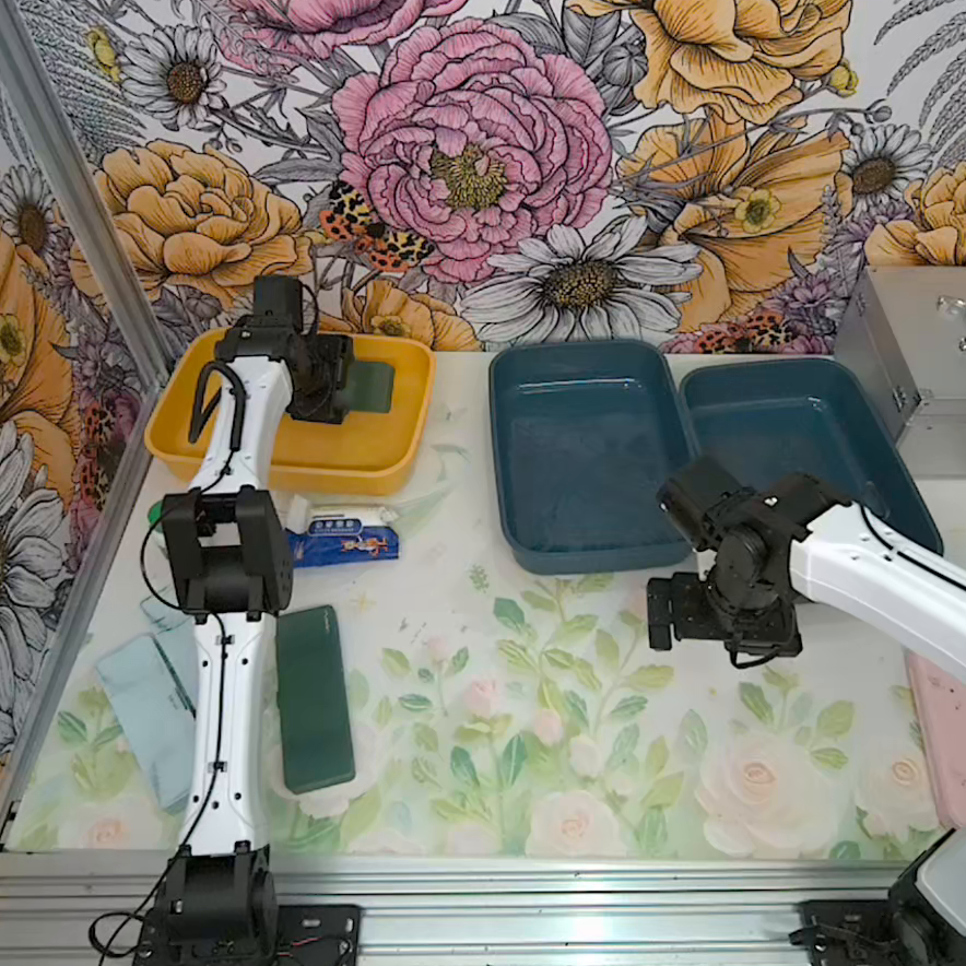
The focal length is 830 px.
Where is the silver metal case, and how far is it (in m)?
(931, 348), 1.047 m
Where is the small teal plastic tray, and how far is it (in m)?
(551, 399), 1.176 m
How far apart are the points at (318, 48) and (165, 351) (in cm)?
54.6
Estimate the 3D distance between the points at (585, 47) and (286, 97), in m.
0.347
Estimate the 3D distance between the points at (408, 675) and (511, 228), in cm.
58.2
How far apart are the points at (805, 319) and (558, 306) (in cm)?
37.0
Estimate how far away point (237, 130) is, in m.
0.992
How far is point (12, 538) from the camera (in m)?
0.919
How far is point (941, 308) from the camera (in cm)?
108.8
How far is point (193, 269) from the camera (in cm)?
115.2
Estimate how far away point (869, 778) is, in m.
0.856
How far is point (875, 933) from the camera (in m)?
0.757
